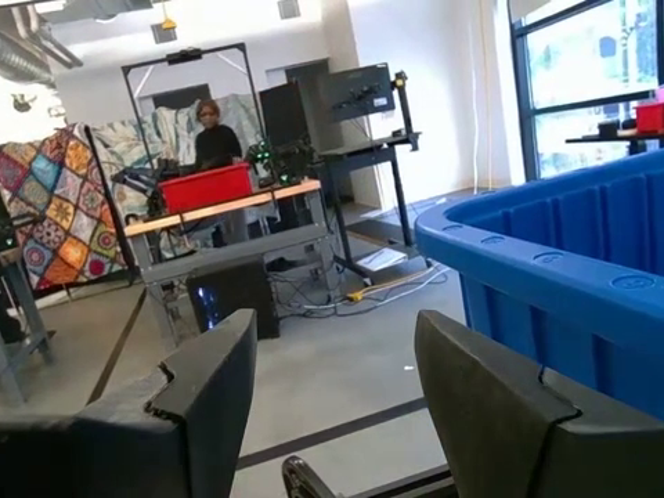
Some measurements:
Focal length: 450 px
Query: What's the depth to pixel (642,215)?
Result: 1.0 ft
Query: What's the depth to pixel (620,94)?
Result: 14.2 ft
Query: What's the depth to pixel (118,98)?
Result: 16.8 ft
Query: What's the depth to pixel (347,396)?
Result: 6.7 ft
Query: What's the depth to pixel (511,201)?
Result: 0.9 ft
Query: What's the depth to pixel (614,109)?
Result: 14.5 ft
